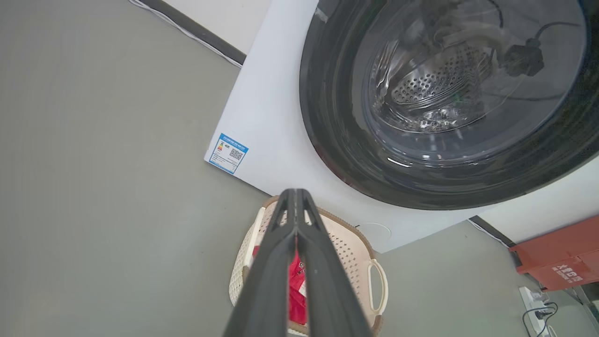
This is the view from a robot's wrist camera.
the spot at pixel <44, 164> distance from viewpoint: 42.8cm
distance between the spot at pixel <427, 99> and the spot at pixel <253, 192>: 46.1cm
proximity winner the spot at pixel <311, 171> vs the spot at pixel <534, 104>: the spot at pixel <534, 104>
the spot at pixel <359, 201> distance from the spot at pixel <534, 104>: 37.1cm
